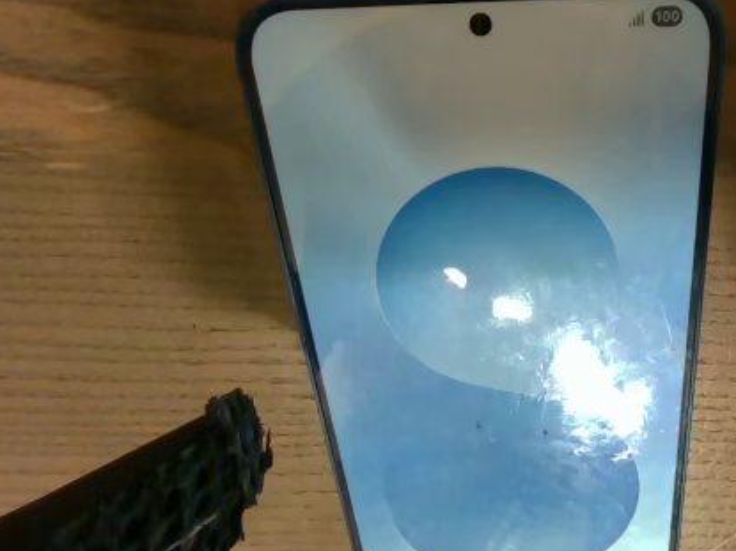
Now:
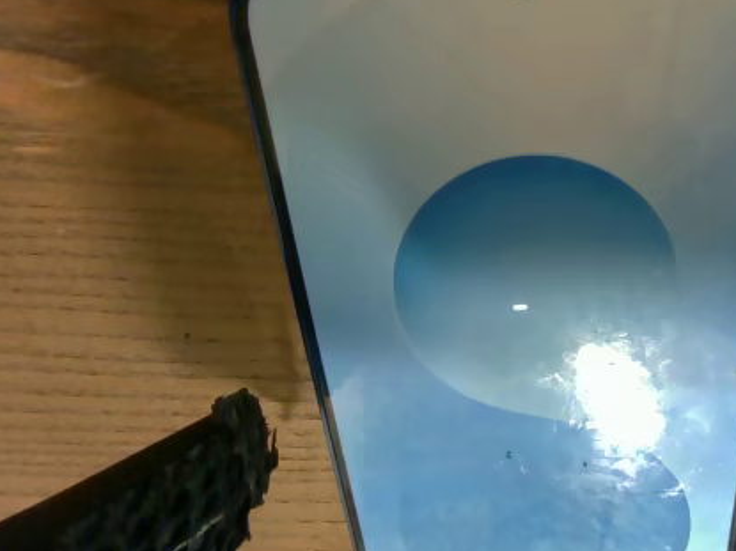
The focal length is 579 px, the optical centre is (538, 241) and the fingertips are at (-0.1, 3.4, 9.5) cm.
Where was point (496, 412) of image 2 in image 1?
[466, 387]
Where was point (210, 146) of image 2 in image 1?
[215, 160]
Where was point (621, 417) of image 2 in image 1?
[575, 390]
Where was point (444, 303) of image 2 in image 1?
[420, 292]
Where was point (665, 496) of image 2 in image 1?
[616, 460]
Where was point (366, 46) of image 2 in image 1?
[352, 79]
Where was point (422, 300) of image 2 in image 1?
[402, 290]
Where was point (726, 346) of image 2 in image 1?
[662, 327]
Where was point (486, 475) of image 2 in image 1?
[459, 444]
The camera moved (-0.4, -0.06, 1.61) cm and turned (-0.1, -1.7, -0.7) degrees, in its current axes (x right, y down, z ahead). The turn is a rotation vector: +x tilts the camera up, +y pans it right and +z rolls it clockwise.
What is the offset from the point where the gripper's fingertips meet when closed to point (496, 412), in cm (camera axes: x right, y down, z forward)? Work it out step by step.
Match in image 1: (466, 387)
Lens distortion: small
With the camera's turn undone = (466, 387) rotated by (0.1, 1.7, 0.7) degrees = (482, 385)
Shift in y = 385 - 412 = -27 px
Pixels from centre = 385 - 241 = 144 px
Depth = (focal length * move down - pixels from centre * move ahead) / shift = (579 * (-0.06) - 144 * 1.61) / (-27) = (-34.74 - 231.84) / (-27) = -266.58 / (-27) = 9.9 cm
Right of the camera = (x - centre x) * depth / focal length = (496 - 538) * 9.9 / 579 = -0.7 cm
Down from the camera = (y - centre y) * depth / focal length = (412 - 241) * 9.9 / 579 = 2.9 cm
From the fingertips = (right, down, depth) - fingertips = (-0.7, 2.9, 9.9) - (-0.1, 3.4, 9.5) = (-0.6, -0.5, 0.4) cm
Between the fingers? maybe
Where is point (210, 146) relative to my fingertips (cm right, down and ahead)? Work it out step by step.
Match in image 1: (215, 160)
Lens distortion: small
With the camera's turn undone = (215, 160) rotated by (0.1, 1.7, 0.7) degrees = (238, 156)
Shift in x = 238 - 210 = 28 px
Pixels from centre = 238 - 538 = -300 px
Depth = (focal length * move right - pixels from centre * move ahead) / shift = (579 * (-0.4) - (-300) * 1.61) / 28 = (-231.6 - (-483)) / 28 = 251.4 / 28 = 9.0 cm
Right of the camera = (x - centre x) * depth / focal length = (210 - 538) * 9.0 / 579 = -5.1 cm
Down from the camera = (y - centre y) * depth / focal length = (146 - 241) * 9.0 / 579 = -1.5 cm
From the fingertips = (right, down, depth) - fingertips = (-5.1, -1.5, 9.0) - (-0.1, 3.4, 9.5) = (-5.0, -4.9, -0.5) cm
Between the fingers? no
